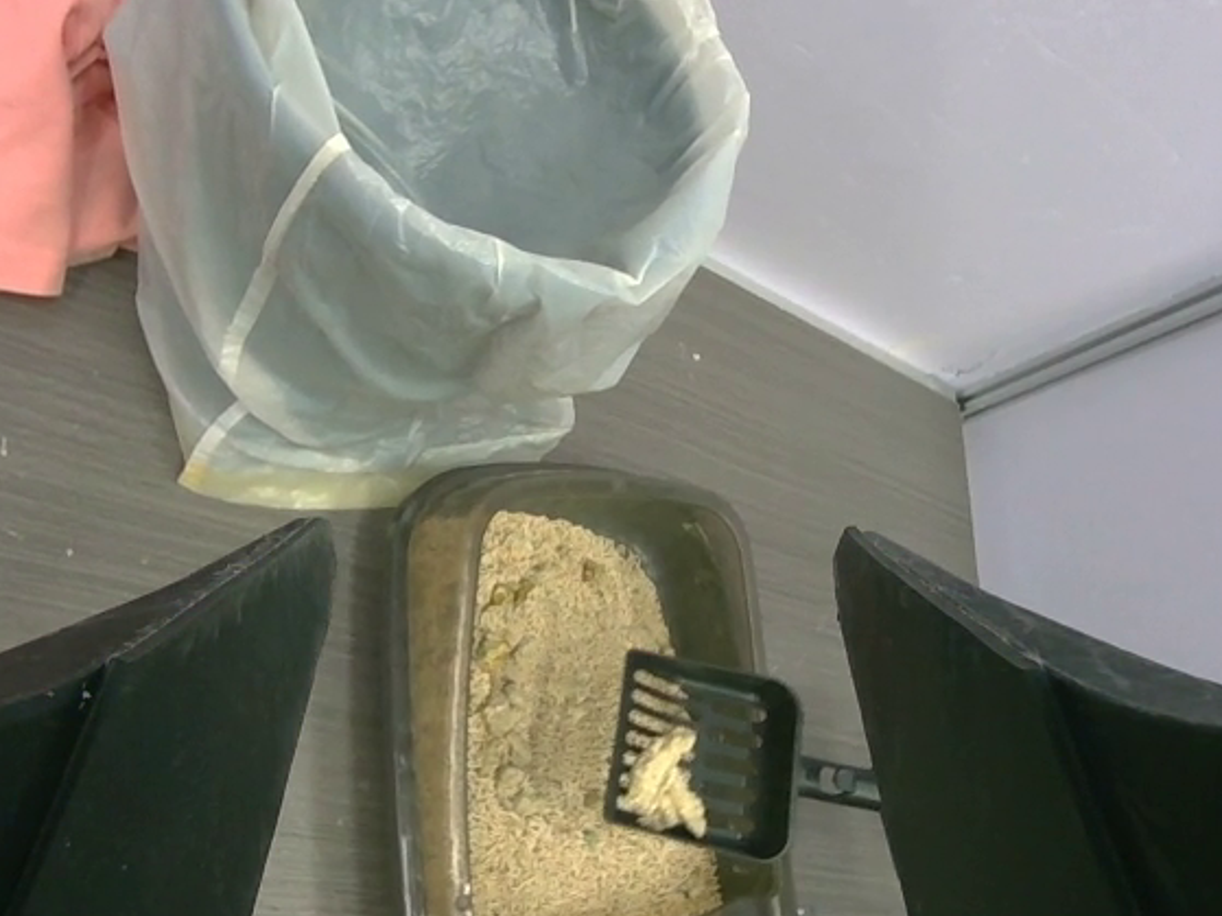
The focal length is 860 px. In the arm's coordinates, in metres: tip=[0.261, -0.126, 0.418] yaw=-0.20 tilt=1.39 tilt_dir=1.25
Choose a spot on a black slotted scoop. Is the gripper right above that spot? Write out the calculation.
Black slotted scoop: pixel (748, 770)
Spot straight below the gripper: (153, 757)
Gap right in the image ~ 0.285 m
Gap up in the image ~ 0.003 m
Image right, in the arm's axes = (cos(yaw), sin(yaw)) = (cos(-0.20), sin(-0.20)) = (0.980, -0.199)
Image up, in the arm's axes = (-sin(yaw), cos(yaw)) = (0.199, 0.980)
Move = gap right * image right + gap up * image up = 0.285 * (0.980, -0.199) + 0.003 * (0.199, 0.980) = (0.280, -0.054) m
Target = tip + move = (0.261, -0.126) + (0.280, -0.054) = (0.541, -0.180) m
Length of the move = sqrt(0.280**2 + (-0.054)**2) = 0.285 m
Lined up (within 0.02 m)? 0.285 >= 0.02, so no
